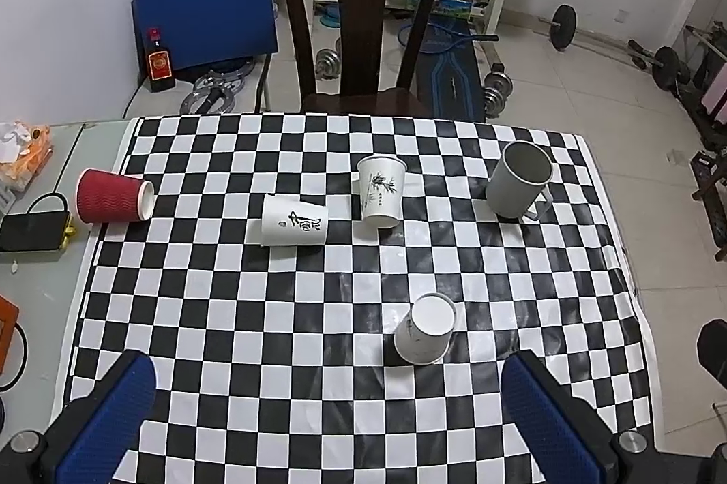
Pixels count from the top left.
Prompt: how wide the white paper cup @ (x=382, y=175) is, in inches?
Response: 2.4 in.

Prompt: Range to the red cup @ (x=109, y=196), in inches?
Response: 22.0 in.

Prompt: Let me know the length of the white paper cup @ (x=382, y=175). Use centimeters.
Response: 10.3 cm.

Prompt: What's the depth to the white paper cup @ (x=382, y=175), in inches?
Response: 22.6 in.

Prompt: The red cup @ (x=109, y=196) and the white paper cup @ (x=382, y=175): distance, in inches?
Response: 15.7 in.

